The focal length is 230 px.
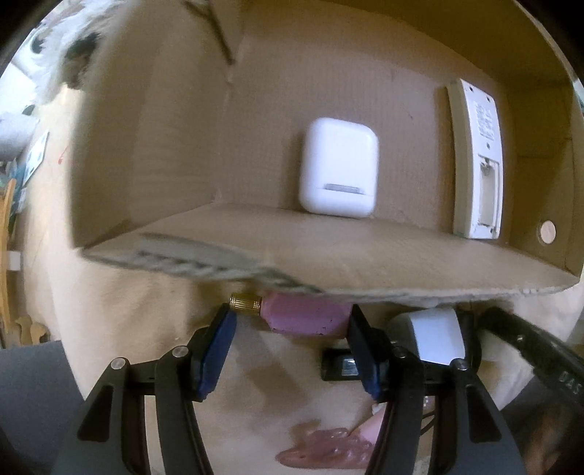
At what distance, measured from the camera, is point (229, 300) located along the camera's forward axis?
0.350 feet

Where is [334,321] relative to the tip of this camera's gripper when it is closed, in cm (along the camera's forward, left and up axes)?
(-2.9, -2.1, 0.0)

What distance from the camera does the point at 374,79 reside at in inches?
4.28

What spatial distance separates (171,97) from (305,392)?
0.155 meters

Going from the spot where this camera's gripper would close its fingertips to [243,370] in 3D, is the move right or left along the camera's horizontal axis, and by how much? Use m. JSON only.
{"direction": "left", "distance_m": 0.025}

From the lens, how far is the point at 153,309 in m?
0.108

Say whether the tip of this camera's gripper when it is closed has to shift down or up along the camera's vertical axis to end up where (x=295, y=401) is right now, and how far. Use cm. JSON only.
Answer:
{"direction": "down", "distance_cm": 5.5}

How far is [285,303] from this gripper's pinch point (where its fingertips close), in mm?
29

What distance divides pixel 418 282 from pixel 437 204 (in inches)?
4.71

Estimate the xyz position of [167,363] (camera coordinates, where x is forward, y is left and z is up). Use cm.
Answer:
(6.5, 4.4, -4.1)

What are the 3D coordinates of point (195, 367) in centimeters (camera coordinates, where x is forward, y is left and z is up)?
(6.7, 3.4, -4.3)

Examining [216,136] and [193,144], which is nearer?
[193,144]

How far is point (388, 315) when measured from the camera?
11.9 cm

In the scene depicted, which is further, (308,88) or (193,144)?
(308,88)

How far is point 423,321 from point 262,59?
18.2 cm

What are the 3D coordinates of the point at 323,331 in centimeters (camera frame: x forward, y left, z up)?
(10.1, -1.6, -4.0)

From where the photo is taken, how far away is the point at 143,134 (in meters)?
0.049

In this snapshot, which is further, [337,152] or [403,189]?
[403,189]

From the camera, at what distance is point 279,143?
4.62 inches

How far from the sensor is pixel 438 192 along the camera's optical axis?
0.411 feet

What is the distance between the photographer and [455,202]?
12.6 cm

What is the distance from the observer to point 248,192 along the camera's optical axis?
120 millimetres

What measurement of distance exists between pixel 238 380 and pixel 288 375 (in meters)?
0.028

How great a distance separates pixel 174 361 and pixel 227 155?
0.107 m

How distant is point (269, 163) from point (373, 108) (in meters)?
0.076
